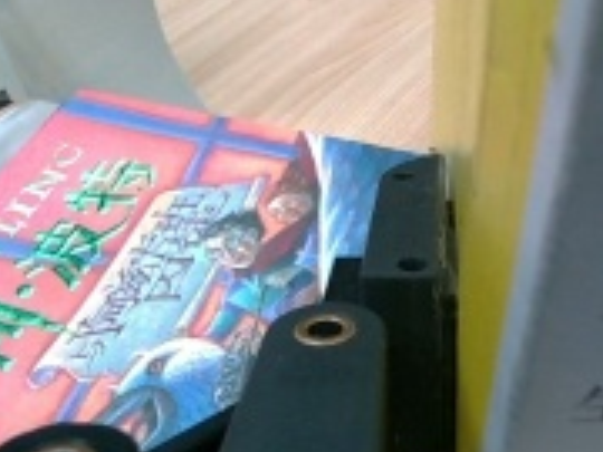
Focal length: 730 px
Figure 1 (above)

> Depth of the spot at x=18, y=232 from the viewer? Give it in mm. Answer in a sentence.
The spot at x=18, y=232 appears at a camera distance of 243 millimetres.
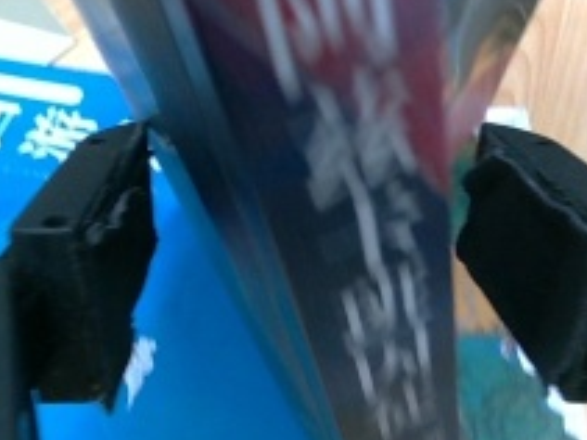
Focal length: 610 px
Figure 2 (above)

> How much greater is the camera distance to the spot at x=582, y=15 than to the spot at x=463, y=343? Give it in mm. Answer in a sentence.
Subtracting the depth of the spot at x=463, y=343 from that of the spot at x=582, y=15 gives 175 millimetres.
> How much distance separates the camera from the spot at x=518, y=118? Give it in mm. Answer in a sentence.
The estimated depth of the spot at x=518, y=118 from the camera is 286 millimetres.
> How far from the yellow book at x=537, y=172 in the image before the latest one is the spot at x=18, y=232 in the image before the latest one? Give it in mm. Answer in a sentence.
A straight line from the spot at x=18, y=232 in the image before the latest one to the yellow book at x=537, y=172 in the image before the latest one would be 220 millimetres long.
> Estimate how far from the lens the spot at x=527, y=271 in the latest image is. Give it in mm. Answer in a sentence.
As far as I can tell, the spot at x=527, y=271 in the latest image is 88 millimetres from the camera.
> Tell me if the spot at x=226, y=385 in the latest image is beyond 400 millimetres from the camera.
no
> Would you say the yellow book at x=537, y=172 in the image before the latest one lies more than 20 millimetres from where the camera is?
yes
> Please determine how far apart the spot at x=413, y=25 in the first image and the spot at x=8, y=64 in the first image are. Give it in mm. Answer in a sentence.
A straight line from the spot at x=413, y=25 in the first image to the spot at x=8, y=64 in the first image would be 220 millimetres long.
